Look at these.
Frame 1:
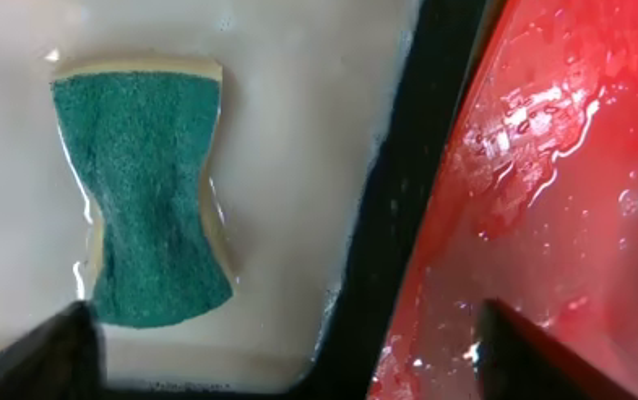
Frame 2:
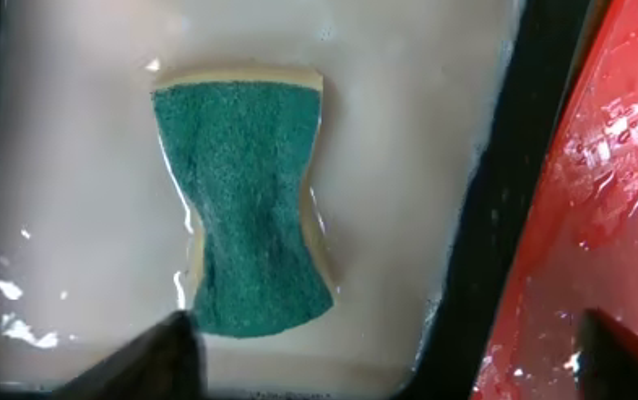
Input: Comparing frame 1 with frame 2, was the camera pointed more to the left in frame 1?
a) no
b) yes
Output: a
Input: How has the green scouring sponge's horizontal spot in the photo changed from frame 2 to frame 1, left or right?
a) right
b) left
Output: b
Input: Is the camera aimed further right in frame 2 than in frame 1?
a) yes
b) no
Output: b
